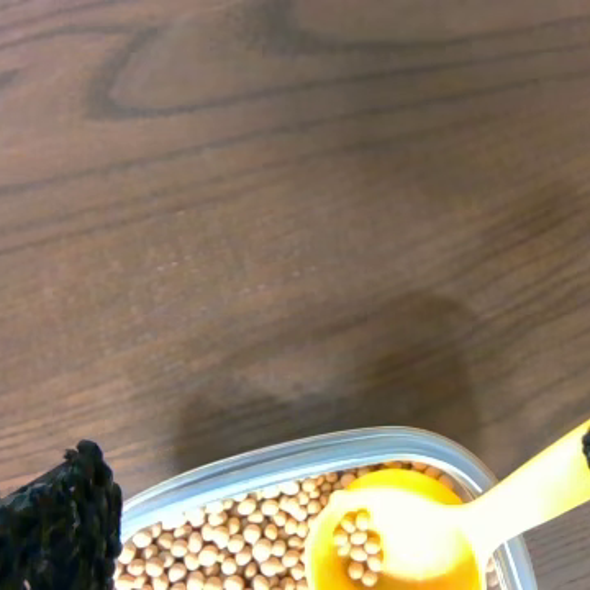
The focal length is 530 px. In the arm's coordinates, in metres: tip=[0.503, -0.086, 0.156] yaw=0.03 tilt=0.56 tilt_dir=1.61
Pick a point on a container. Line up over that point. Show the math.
Container: pixel (336, 451)
Going straight down, the gripper lands at: (364, 427)
Gap right in the picture ≈ -0.009 m
Gap up in the picture ≈ -0.009 m
Picture right, in the arm's axes = (cos(yaw), sin(yaw)) = (cos(0.03), sin(0.03)) = (1.000, 0.030)
Picture up, in the arm's axes = (-sin(yaw), cos(yaw)) = (-0.030, 1.000)
Move = gap right * picture right + gap up * picture up = -0.009 * (1.000, 0.030) + (-0.009) * (-0.030, 1.000) = (-0.009, -0.009) m
Goal = tip + move = (0.503, -0.086) + (-0.009, -0.009) = (0.494, -0.095) m
Length of the move = sqrt((-0.009)^2 + (-0.009)^2) = 0.013 m
Lined up to begin with (within 0.02 m)? 0.013 < 0.02, so yes
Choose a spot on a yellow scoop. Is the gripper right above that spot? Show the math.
Yellow scoop: pixel (441, 533)
Going straight down, the gripper lands at: (364, 427)
Gap right in the picture ≈ 0.026 m
Gap up in the picture ≈ -0.035 m
Picture right, in the arm's axes = (cos(yaw), sin(yaw)) = (cos(0.03), sin(0.03)) = (1.000, 0.030)
Picture up, in the arm's axes = (-sin(yaw), cos(yaw)) = (-0.030, 1.000)
Move = gap right * picture right + gap up * picture up = 0.026 * (1.000, 0.030) + (-0.035) * (-0.030, 1.000) = (0.027, -0.034) m
Goal = tip + move = (0.503, -0.086) + (0.027, -0.034) = (0.530, -0.120) m
Length of the move = sqrt(0.027^2 + (-0.034)^2) = 0.043 m
Lined up (within 0.02 m)? 0.043 >= 0.02, so no
